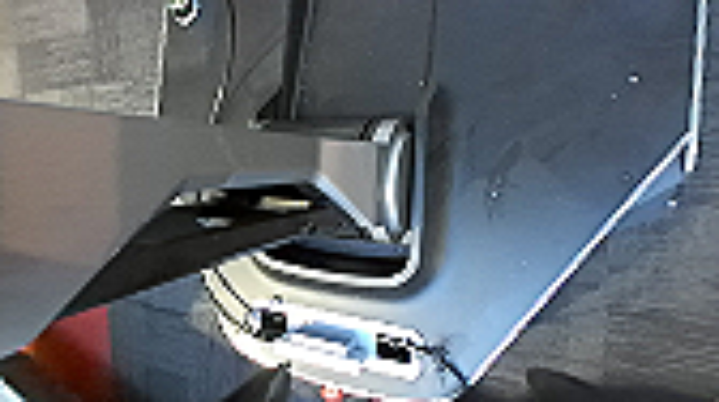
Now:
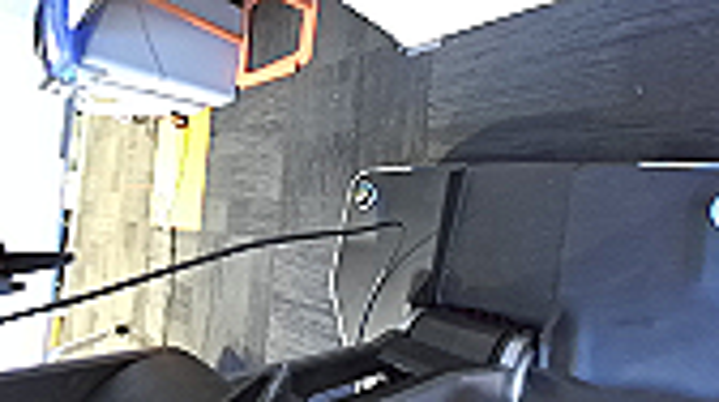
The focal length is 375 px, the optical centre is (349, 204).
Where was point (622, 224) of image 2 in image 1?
out of view
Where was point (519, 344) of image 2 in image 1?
[391, 125]
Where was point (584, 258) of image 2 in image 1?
[459, 20]
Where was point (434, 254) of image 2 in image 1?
[283, 63]
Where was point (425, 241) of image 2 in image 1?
[270, 50]
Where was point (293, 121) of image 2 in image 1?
out of view
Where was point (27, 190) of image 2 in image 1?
out of view
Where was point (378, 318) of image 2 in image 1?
hidden
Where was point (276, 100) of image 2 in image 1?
out of view
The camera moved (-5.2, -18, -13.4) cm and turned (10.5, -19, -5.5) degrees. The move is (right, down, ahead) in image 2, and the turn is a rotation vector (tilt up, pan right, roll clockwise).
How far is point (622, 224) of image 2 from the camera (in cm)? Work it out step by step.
Same point in image 1: out of view, so can't triangulate
Depth ≈ 47.7 cm
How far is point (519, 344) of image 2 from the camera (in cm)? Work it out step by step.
Same point in image 1: (391, 125)
Lens distortion: small
Corrected for the turn = (391, 125) rotated by (-10.5, 19, 5.5) degrees = (530, 202)
Parallax in y = 202 − 344 = -142 px
Pixels from centre = 202 − 204 = -2 px
Depth = (focal length × move down − pixels from centre × move ahead) ÷ parallax = (375 × (-18) − (-2) × (-13.4)) ÷ (-142) = (-6750 − 26.8) ÷ (-142) = -6776.8 ÷ (-142) = 47.7 cm
